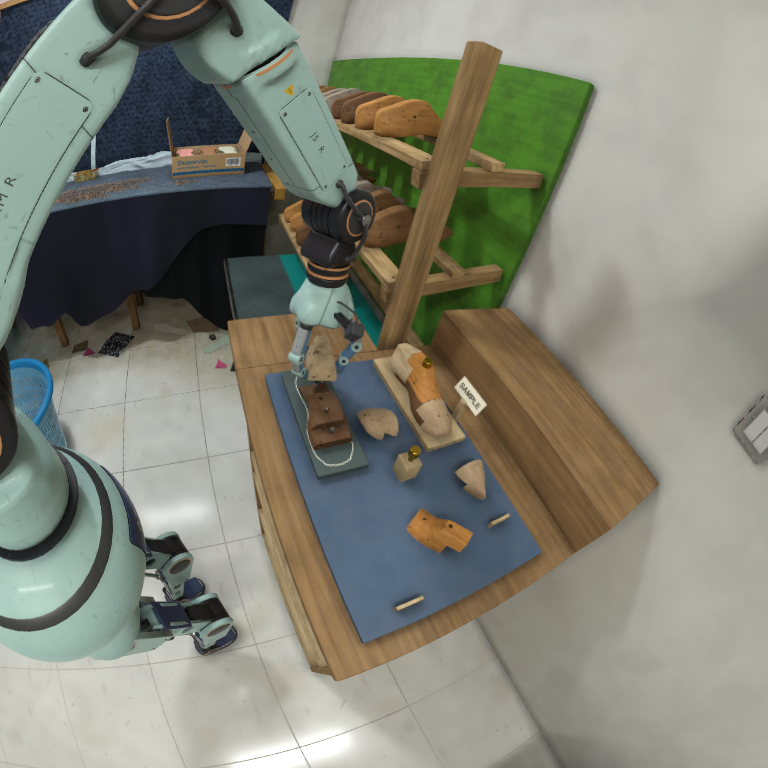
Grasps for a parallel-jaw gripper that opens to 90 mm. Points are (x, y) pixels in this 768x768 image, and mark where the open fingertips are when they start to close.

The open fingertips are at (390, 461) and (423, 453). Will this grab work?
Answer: Yes

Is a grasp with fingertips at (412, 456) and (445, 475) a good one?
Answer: No

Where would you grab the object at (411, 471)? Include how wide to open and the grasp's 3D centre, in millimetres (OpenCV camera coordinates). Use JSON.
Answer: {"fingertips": [[392, 451], [427, 468]], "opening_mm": 59, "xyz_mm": [39, 116, 544]}

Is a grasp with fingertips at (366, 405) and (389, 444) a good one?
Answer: Yes

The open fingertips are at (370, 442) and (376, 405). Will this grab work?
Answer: Yes

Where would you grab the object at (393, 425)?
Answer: [[355, 431], [398, 418]]

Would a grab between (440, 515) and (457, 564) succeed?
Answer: Yes

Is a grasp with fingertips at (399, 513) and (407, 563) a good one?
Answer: No

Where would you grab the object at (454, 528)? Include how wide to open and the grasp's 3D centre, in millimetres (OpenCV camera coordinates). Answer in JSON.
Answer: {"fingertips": [[433, 509], [446, 557]], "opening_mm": 78, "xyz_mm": [81, 216, 494]}

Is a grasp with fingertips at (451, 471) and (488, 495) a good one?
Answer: Yes

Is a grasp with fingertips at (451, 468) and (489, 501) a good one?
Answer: Yes

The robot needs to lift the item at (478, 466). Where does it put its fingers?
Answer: [[448, 479], [487, 479]]

